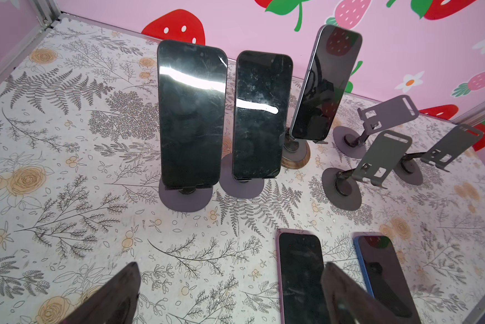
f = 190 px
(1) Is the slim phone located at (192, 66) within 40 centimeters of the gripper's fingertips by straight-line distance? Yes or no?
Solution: yes
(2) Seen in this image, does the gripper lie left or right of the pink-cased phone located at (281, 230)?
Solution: left
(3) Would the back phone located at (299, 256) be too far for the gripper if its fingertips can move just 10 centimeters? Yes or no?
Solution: yes
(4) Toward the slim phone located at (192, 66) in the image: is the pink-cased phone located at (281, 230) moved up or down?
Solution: up
